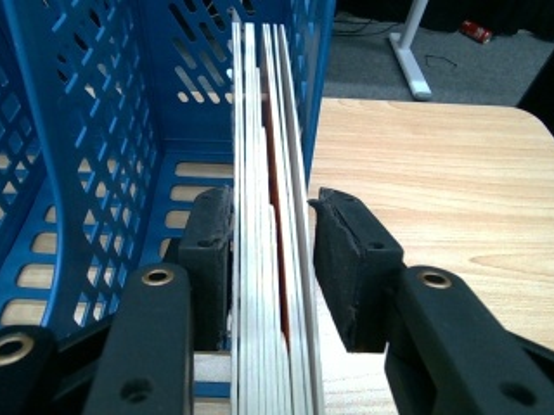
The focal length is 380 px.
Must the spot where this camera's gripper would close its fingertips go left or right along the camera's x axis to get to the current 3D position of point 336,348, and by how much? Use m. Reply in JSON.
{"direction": "right", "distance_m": 0.034}

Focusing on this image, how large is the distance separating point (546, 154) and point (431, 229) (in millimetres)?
145

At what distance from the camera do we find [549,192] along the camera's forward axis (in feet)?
0.99

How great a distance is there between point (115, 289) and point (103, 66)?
0.11m

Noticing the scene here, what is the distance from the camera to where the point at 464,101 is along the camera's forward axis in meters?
1.47

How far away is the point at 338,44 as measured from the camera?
167.1 centimetres

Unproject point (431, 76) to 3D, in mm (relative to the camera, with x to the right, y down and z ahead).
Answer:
(615, -523, 1557)

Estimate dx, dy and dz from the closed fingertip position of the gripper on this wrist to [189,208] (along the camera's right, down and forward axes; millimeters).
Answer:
(-59, -6, 144)

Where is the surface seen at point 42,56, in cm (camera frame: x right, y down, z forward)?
(-6.9, -4.5, 10.5)

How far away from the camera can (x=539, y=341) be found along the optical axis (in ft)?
0.73

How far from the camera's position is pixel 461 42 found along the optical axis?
1.77 meters

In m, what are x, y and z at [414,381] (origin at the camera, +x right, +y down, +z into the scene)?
(0.025, 0.032, 0.070)

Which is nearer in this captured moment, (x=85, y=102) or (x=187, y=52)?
(x=85, y=102)

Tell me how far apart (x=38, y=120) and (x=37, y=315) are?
14.2 cm

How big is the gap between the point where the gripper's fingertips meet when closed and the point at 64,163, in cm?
7.5

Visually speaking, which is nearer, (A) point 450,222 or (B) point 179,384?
(B) point 179,384

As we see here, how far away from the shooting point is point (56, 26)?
113mm

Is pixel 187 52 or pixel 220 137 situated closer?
pixel 187 52

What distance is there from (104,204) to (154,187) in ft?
0.31

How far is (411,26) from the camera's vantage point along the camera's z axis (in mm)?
1530

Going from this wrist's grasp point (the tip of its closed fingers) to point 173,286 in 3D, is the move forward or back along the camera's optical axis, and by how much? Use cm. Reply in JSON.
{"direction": "back", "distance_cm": 4.4}

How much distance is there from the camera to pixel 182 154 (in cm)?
28.4

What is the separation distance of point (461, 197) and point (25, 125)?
312mm

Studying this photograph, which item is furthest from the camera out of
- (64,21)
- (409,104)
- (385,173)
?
(409,104)

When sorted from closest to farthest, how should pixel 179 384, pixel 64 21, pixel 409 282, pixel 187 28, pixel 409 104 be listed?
pixel 179 384, pixel 409 282, pixel 64 21, pixel 187 28, pixel 409 104

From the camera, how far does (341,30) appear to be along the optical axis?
5.770 feet

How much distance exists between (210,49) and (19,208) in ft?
0.52
